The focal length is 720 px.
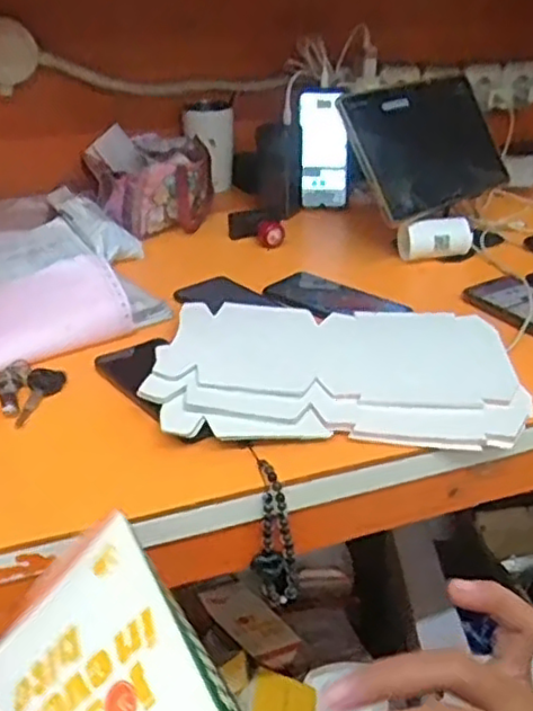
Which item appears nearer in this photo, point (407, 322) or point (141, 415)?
point (141, 415)

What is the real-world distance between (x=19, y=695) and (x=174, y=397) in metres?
0.327

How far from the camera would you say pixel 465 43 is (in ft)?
4.777

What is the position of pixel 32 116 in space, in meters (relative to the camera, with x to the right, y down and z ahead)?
(-0.348, -0.354, 1.104)

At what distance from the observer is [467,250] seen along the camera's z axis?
0.957 m

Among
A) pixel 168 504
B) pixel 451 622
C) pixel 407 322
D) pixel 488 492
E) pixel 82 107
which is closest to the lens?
pixel 168 504

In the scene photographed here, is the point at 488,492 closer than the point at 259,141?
Yes

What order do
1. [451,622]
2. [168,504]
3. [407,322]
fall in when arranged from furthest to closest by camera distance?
[451,622] > [407,322] > [168,504]

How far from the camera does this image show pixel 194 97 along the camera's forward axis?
1.104 meters

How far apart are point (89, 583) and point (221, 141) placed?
37.96 inches

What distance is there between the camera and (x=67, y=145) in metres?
1.148

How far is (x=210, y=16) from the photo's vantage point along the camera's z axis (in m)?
1.151

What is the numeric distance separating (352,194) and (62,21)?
0.504 m

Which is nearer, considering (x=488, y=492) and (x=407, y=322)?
(x=488, y=492)

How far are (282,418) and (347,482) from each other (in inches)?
3.12

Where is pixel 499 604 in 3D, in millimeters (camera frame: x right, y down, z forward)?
(85, 91, 256)

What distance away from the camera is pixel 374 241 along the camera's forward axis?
115.0cm

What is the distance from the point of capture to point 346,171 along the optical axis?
3.665 feet

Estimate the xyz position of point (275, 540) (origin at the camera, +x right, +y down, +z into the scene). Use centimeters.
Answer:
(0.7, 14.5, 55.9)

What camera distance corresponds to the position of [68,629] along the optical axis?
1.003 ft

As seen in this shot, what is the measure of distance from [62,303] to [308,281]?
0.280 meters

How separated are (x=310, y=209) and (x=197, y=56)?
318mm

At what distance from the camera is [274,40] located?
1.190 meters
